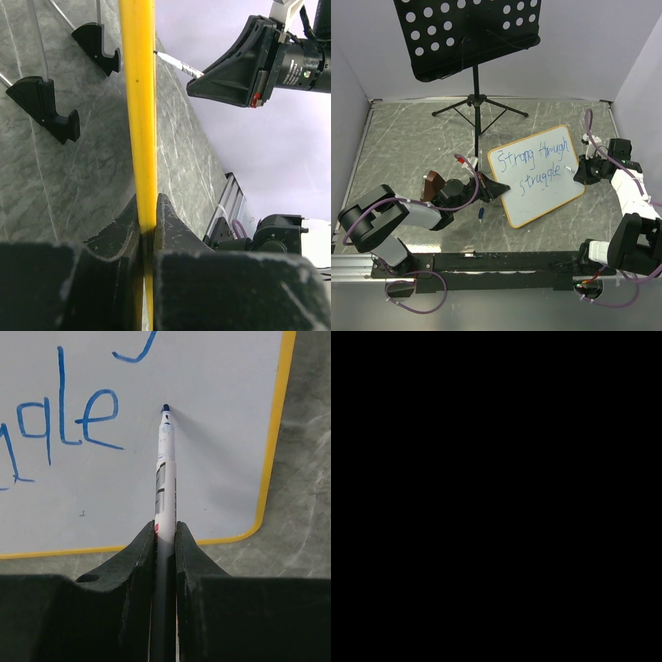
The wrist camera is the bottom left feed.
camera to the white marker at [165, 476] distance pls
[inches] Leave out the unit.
5.1
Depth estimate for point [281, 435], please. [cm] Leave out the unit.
20.8
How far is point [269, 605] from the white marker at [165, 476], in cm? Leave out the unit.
10.0
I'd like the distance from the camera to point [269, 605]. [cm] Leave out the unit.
3.2
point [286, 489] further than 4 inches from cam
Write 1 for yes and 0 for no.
1
